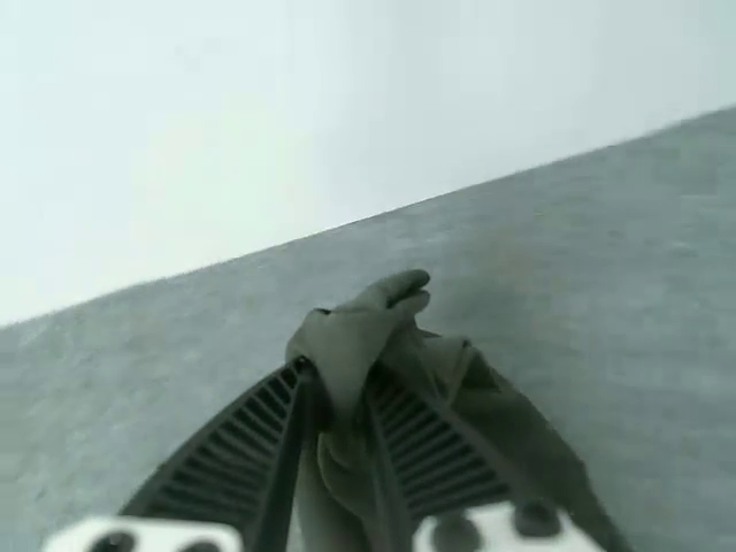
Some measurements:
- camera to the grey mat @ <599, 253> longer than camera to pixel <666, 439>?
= Yes.
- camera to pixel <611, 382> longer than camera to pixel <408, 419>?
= Yes.
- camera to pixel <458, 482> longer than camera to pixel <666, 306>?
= No.
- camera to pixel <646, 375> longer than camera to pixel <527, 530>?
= Yes.
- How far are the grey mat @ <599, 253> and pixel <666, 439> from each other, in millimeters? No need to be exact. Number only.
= 92
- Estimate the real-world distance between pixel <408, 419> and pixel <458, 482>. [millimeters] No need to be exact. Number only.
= 19
